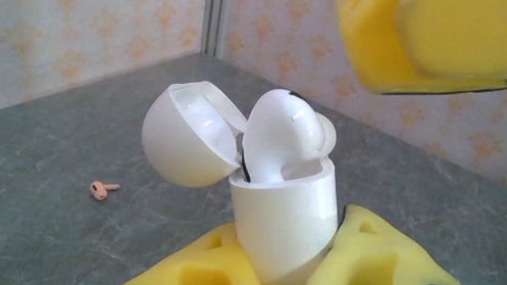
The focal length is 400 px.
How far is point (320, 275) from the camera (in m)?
0.064
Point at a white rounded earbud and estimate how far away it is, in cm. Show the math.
Position in the image: (285, 134)
Edge pixels: (243, 154), (316, 113)
Size in pixels = sqrt((316 - 243)**2 + (154 - 113)**2) = 84 px
Real size ~ 1.7 cm
Distance from the camera = focal length * real size / size in pixels = 400 * 1.7 / 84 = 8.1 cm
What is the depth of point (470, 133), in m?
0.720
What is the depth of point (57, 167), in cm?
49.8
